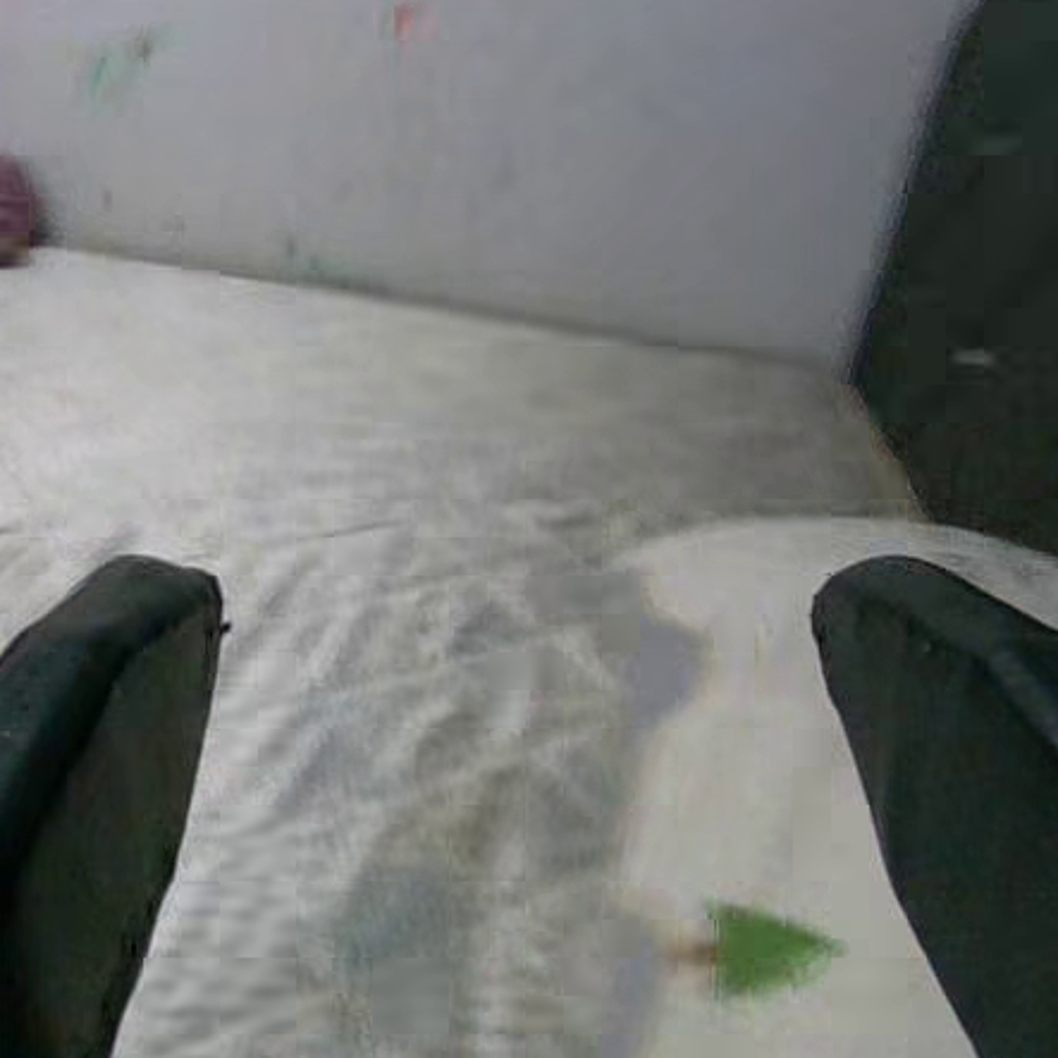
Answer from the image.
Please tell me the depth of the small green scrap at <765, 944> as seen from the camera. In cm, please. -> 35.8 cm
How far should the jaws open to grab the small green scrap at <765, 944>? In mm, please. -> 28 mm
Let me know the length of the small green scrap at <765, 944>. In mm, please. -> 46 mm
